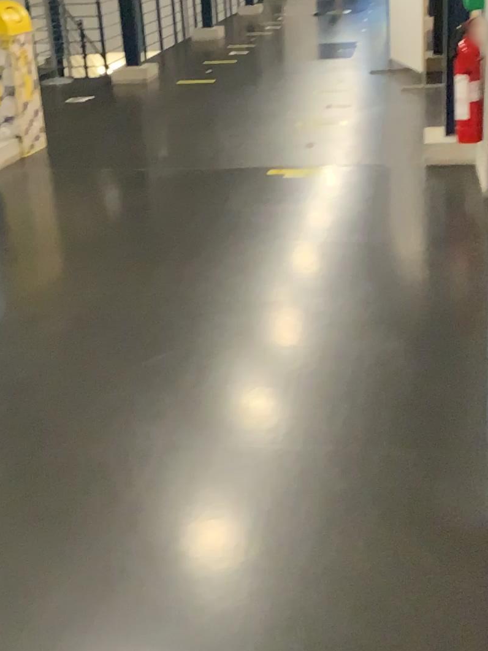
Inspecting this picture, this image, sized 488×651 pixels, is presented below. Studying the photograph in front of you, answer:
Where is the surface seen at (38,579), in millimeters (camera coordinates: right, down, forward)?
(-484, 598, 2367)

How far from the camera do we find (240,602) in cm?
224

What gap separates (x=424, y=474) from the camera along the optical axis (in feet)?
8.82

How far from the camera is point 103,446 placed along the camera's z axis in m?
2.94

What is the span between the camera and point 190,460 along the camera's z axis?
2.84 m

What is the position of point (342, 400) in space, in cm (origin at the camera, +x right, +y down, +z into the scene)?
(31, 24, 312)

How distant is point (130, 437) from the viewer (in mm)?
2986

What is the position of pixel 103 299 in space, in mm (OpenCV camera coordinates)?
(-584, -109, 4068)

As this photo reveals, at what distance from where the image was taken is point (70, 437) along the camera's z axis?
3.00 meters

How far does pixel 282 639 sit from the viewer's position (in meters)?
2.12

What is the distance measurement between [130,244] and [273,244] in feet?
2.27

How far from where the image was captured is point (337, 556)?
2.38 m

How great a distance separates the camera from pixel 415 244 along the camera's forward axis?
177 inches
